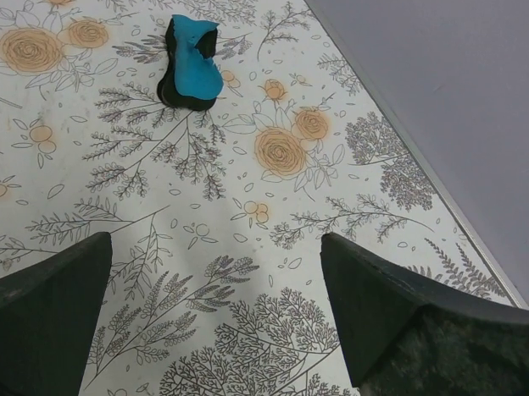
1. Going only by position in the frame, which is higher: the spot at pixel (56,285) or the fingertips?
the fingertips
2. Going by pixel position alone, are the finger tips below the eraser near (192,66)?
yes
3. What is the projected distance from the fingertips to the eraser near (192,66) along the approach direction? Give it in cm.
13.6 cm
